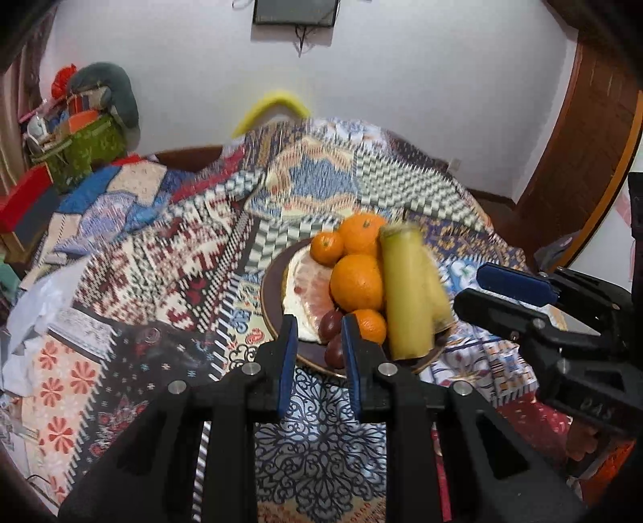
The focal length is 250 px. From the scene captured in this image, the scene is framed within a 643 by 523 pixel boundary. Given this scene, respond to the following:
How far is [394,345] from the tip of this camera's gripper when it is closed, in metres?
0.083

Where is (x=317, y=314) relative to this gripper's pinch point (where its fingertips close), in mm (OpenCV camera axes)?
(-4, 13, 81)

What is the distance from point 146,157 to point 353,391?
3.253 feet

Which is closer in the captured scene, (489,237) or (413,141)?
(489,237)

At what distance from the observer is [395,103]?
1207 millimetres

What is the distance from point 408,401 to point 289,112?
1423 millimetres

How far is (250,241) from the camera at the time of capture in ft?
0.963

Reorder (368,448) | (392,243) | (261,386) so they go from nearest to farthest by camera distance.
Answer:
(261,386), (368,448), (392,243)

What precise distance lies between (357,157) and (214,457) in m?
0.531

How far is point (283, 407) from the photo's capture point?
70 millimetres

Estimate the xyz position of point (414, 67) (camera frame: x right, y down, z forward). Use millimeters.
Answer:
(526, -1092, 1021)

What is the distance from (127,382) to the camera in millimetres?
151

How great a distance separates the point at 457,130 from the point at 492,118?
13.08 inches

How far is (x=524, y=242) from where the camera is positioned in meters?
1.473

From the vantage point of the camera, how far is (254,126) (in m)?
1.214

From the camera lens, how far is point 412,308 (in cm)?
17.9

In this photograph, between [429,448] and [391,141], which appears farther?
[391,141]

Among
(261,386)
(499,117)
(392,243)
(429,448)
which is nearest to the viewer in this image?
(429,448)

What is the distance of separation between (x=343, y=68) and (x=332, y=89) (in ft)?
0.464

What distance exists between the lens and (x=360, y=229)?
0.260m

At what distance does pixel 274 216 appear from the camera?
0.350 m

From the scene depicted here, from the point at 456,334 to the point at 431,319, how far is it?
0.232 ft

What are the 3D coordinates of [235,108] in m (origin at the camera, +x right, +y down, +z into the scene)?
(-0.479, -0.831, 1.121)

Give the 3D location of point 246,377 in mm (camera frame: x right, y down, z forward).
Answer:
(-25, 39, 73)

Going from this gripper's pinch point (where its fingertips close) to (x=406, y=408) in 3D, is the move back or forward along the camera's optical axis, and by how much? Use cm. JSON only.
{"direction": "back", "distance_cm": 7.2}

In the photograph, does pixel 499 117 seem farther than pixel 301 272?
Yes

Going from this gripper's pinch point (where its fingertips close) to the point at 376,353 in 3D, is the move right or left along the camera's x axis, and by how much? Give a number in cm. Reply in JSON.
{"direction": "right", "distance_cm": 2.1}
